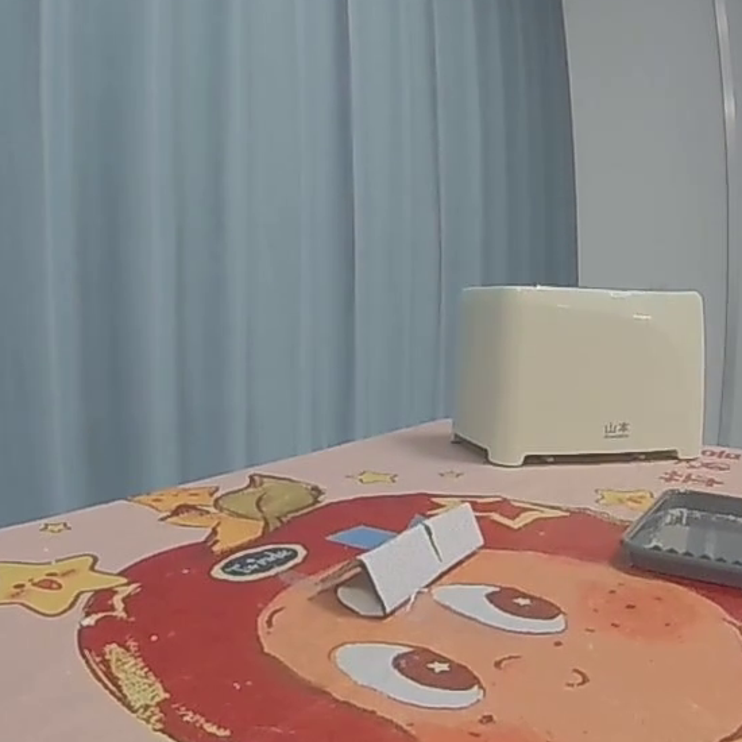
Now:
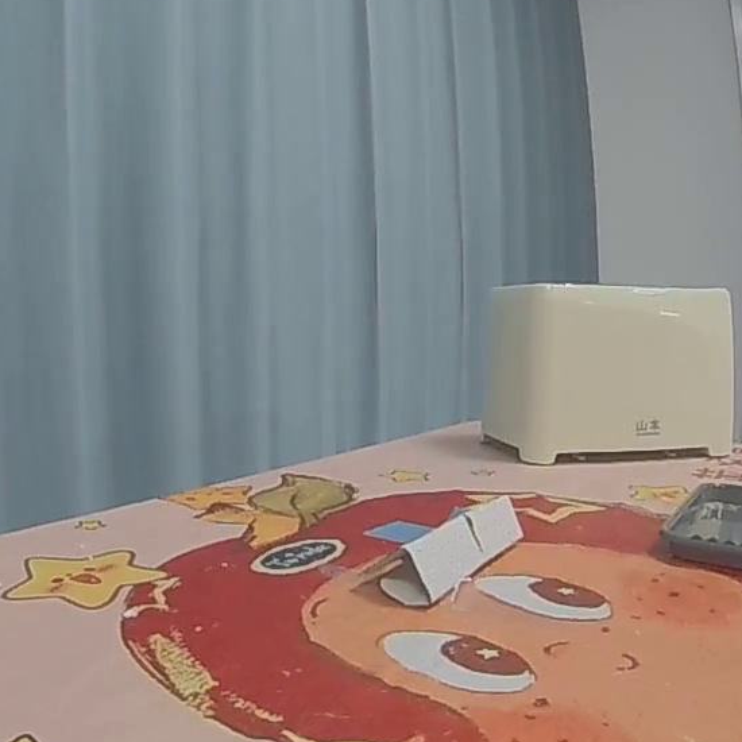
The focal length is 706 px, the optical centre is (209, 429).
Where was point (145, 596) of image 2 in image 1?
[103, 603]
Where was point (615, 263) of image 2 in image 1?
[593, 261]
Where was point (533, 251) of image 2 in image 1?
[512, 248]
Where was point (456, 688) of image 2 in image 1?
[404, 704]
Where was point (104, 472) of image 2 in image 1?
[79, 472]
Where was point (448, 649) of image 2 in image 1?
[399, 662]
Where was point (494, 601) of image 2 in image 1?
[449, 611]
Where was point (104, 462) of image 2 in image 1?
[79, 461]
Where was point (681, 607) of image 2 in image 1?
[636, 620]
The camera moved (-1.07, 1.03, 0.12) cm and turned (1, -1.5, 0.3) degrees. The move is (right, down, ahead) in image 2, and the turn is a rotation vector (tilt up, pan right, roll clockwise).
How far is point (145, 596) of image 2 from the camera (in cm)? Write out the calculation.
Same point in image 1: (103, 603)
Lens distortion: small
Without the rotation = (103, 603) rotated by (-1, 1.5, -0.3) degrees = (122, 616)
Parallax in x = 122 - 145 = -23 px
Pixels from centre = 122 - 209 = -87 px
Depth = (focal length * move right - pixels from centre * move ahead) / parallax = (706 * (-1.07) - (-87) * 0.12) / (-23) = (-755.42 - (-10.44)) / (-23) = -744.98 / (-23) = 32.4 cm
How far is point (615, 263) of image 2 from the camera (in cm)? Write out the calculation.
Same point in image 1: (593, 261)
Lens distortion: too large to triangulate
Depth ≈ 250.5 cm
